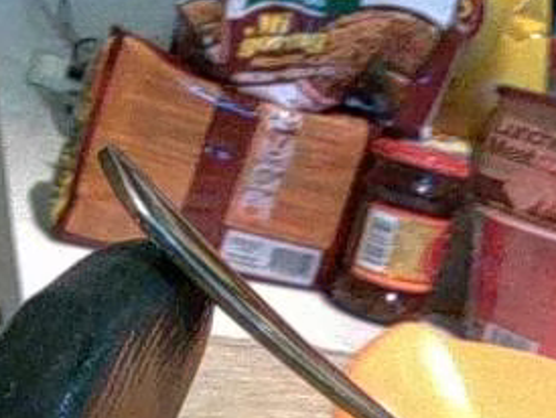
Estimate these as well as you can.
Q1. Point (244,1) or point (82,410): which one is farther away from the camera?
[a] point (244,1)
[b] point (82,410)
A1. [a]

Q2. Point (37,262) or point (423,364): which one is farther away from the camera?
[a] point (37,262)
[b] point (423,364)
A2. [a]

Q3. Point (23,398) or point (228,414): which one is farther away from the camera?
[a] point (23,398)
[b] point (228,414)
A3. [b]

